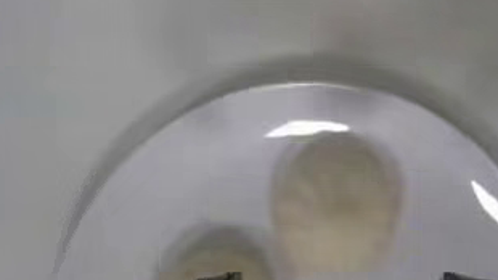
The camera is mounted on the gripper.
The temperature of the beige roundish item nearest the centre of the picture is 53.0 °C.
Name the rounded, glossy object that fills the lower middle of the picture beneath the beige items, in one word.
Plate

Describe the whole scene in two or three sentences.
A blurry close-up shows a pale, rounded, shiny piece of dishware with bright reflections on it, resting on a light grey surface. Two soft-looking, cream or beige roundish items are on it, one of them cut off by the bottom of the picture. Small dark tips poke in at the bottom edge.

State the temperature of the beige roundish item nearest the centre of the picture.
53.0 °C

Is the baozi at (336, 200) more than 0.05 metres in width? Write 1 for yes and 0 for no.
1

